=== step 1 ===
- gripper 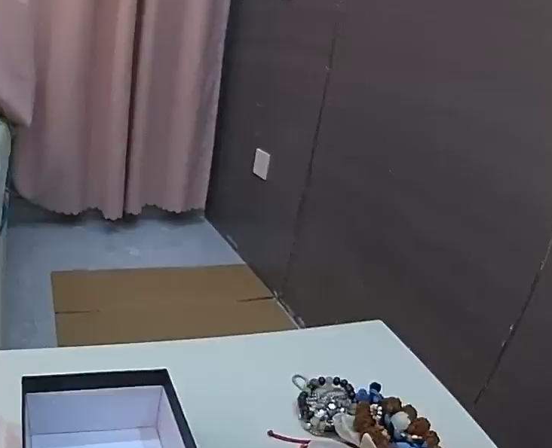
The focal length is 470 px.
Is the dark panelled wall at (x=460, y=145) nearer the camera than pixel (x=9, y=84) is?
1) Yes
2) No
1
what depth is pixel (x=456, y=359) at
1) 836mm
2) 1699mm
1
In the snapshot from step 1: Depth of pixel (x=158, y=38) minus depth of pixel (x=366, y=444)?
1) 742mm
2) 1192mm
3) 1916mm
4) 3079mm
2
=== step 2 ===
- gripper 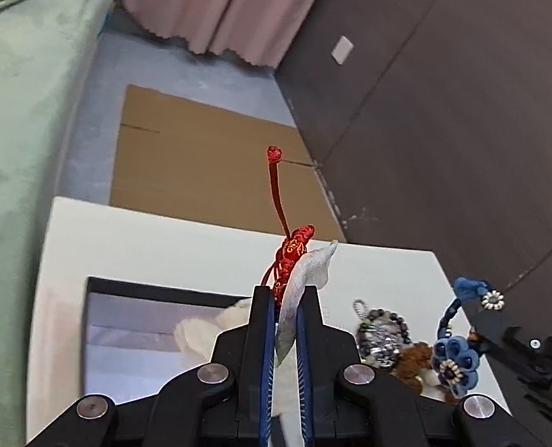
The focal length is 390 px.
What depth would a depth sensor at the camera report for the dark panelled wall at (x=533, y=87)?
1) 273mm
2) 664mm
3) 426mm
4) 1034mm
2
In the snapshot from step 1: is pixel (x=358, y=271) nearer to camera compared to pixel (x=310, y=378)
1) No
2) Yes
1
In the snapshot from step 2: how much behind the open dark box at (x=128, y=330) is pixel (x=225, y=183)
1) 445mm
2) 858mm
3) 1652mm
2
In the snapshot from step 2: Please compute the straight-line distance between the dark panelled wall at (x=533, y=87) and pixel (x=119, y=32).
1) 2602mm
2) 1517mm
2
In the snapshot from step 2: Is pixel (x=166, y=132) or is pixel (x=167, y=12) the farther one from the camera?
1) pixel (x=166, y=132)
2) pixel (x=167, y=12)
2
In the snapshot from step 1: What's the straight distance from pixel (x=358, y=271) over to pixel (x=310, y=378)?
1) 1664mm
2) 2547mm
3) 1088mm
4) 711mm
4
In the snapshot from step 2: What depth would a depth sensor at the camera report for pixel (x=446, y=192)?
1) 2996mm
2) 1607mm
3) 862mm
3
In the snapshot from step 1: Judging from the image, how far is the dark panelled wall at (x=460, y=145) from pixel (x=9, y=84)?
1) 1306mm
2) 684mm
1
